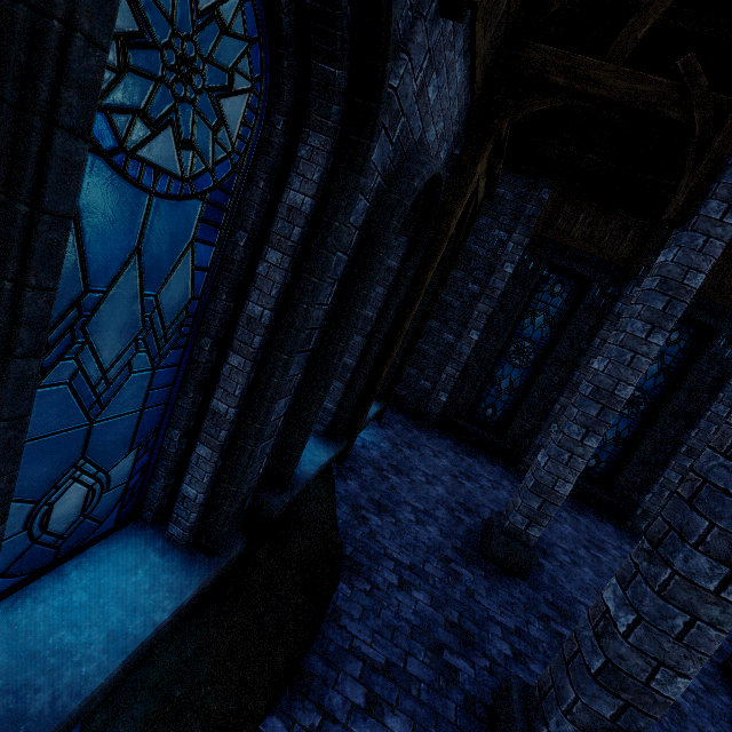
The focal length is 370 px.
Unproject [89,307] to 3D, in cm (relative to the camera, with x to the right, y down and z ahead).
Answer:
(-139, -30, 184)

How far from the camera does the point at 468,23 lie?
3.60 metres

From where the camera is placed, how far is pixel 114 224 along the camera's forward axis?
1766 millimetres

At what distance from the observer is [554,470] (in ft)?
17.7

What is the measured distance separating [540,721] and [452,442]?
24.6 ft

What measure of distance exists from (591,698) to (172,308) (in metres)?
4.03

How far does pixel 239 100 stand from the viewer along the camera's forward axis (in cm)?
209

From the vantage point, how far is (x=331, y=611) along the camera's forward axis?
12.6ft

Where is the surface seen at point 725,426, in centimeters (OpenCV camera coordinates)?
(255, 42, 259)

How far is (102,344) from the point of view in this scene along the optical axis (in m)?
2.00

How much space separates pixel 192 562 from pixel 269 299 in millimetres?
2254

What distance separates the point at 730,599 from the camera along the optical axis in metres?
2.35

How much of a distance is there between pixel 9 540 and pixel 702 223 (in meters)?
7.26

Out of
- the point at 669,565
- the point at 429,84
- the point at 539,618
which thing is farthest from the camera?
the point at 539,618

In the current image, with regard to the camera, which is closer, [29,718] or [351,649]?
[29,718]

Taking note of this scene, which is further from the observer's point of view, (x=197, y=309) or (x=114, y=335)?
(x=197, y=309)

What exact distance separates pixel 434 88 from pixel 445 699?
5873 millimetres

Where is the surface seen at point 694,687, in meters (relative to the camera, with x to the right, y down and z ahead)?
(4.55, 4.45, 5.06)

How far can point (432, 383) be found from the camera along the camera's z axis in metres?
10.6

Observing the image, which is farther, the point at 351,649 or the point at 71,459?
the point at 351,649

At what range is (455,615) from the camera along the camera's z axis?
4484mm

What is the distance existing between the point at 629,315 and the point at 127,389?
5.92 meters

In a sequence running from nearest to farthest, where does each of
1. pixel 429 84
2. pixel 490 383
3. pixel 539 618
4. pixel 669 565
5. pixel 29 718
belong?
pixel 29 718 → pixel 669 565 → pixel 429 84 → pixel 539 618 → pixel 490 383
